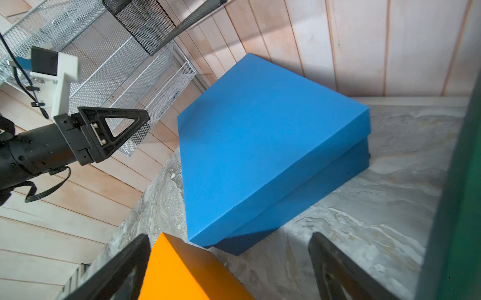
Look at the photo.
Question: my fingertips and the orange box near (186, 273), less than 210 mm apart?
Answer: yes

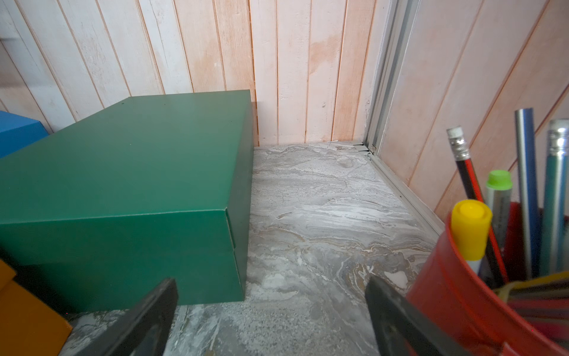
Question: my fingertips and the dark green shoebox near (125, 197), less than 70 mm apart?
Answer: no

